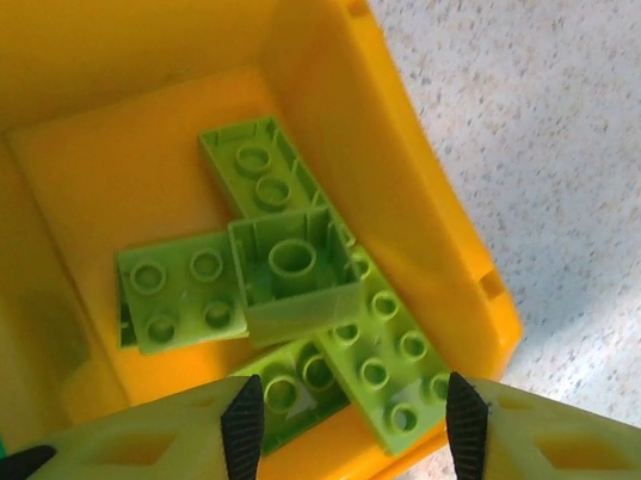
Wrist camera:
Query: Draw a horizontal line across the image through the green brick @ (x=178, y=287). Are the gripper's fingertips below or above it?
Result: Below.
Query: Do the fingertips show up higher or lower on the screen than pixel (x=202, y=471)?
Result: Higher.
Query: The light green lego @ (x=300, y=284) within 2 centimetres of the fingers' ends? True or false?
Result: False.
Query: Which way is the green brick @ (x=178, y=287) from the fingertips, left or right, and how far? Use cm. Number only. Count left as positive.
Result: 5.3
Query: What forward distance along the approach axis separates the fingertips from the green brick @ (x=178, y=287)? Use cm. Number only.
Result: 4.7
